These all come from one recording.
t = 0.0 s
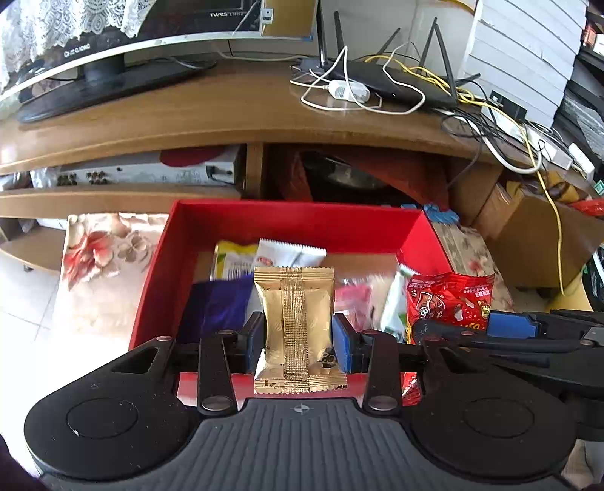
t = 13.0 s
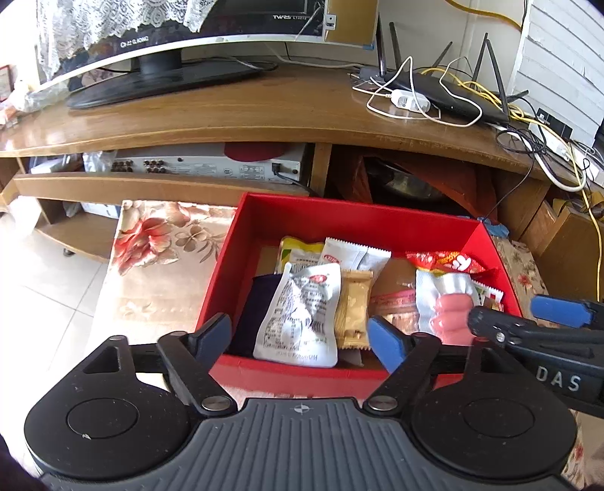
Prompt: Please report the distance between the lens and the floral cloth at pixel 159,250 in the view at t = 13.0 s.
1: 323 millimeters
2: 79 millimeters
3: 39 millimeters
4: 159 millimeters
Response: 1

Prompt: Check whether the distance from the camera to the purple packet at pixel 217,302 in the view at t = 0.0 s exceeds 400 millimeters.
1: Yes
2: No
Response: 2

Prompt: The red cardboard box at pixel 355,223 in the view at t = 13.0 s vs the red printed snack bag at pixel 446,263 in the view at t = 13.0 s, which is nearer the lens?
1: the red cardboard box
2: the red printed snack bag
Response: 2

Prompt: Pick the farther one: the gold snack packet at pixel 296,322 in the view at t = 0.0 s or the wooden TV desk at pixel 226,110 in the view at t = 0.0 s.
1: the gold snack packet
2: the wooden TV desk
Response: 2

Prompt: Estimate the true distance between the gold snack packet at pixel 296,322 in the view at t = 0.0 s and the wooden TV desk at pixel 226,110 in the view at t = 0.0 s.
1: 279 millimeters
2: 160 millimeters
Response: 1

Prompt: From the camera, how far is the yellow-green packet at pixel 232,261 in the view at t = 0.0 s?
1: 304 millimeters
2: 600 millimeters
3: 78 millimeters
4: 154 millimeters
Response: 1

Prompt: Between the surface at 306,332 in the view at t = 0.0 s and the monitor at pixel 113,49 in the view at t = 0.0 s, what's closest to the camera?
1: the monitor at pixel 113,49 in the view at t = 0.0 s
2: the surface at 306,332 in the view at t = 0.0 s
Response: 2

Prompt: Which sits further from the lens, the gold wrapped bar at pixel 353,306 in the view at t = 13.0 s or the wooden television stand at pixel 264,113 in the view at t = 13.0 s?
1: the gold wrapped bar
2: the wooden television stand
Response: 2

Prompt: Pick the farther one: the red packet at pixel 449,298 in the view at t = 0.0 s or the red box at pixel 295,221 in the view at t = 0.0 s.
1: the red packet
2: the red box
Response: 2

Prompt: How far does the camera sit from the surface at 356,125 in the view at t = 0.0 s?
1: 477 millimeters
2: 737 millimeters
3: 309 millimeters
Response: 3

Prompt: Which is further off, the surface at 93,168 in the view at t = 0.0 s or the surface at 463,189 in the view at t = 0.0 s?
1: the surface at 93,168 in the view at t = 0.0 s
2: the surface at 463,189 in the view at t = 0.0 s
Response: 2

